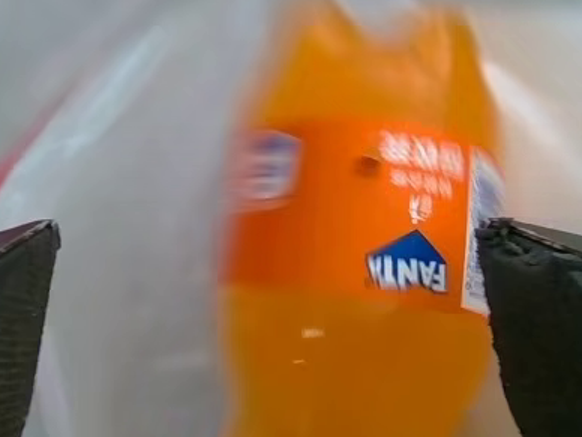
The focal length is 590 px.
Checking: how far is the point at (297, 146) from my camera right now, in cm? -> About 12.2 cm
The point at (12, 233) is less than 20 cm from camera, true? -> Yes
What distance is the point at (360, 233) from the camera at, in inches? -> About 4.5 in
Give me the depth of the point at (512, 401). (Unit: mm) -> About 95 mm
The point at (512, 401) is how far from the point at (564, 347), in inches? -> About 0.7 in
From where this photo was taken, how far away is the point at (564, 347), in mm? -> About 81 mm
